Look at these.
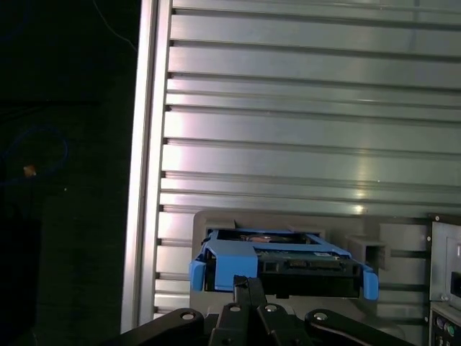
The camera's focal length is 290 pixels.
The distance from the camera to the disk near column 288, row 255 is 19.7 cm.
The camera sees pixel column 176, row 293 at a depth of 33.4 cm.
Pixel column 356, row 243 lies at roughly 30.3 cm from the camera.
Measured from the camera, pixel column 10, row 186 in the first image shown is 114.7 cm away.
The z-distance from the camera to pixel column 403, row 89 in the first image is 34.4 cm.
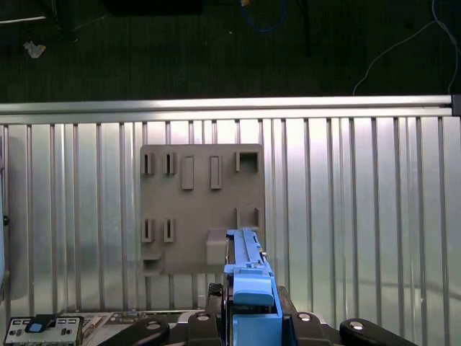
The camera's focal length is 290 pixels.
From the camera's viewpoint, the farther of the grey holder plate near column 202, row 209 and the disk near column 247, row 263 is the grey holder plate.
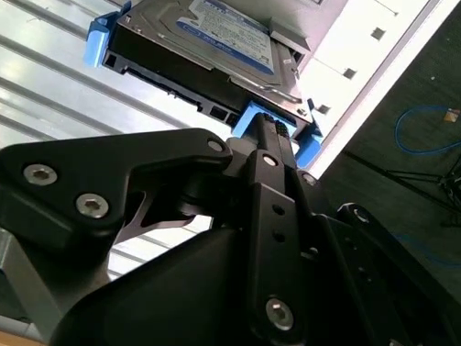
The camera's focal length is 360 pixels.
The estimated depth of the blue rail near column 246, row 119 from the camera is 17.2 cm.
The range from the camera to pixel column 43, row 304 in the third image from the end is 113.4 cm.
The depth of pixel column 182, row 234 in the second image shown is 47.5 cm.
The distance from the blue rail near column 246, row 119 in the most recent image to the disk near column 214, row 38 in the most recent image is 5.6 cm.
